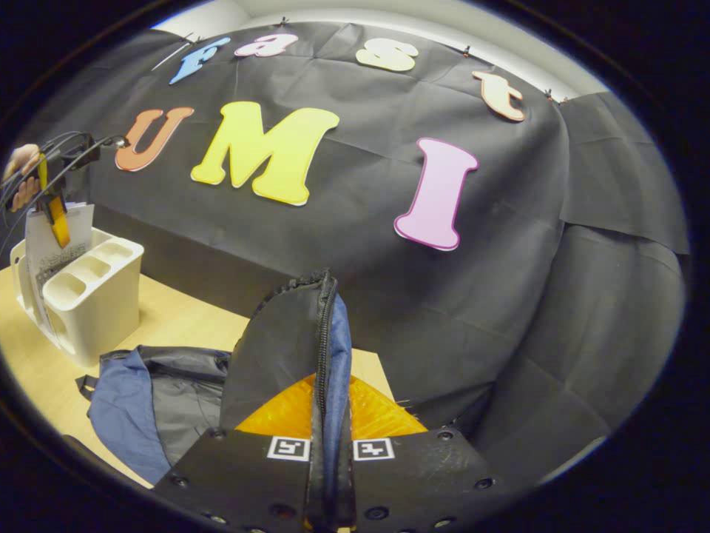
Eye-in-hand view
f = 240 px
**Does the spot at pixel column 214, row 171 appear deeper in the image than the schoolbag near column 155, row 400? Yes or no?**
yes

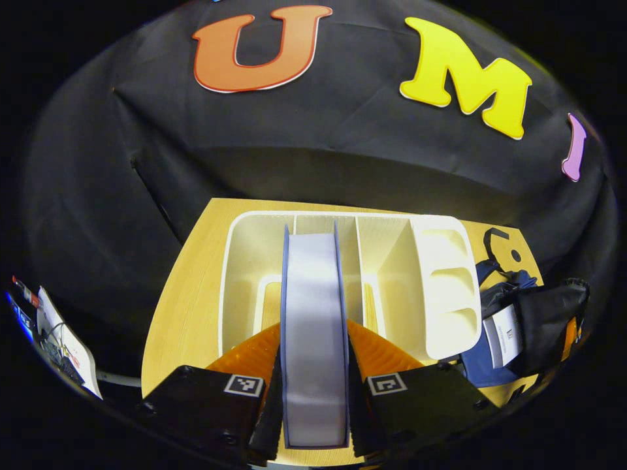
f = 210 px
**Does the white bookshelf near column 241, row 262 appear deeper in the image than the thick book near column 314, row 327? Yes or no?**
yes

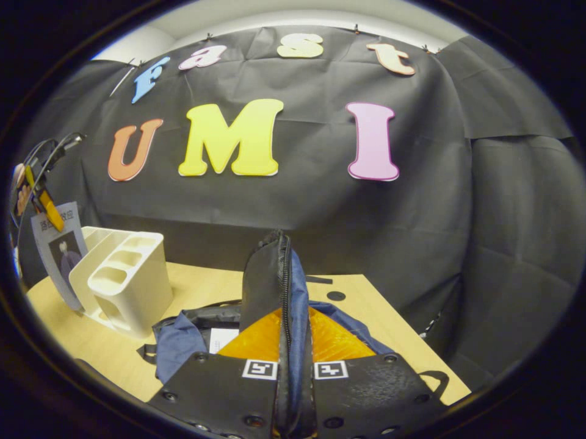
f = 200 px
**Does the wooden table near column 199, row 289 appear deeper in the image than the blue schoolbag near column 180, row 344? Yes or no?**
yes

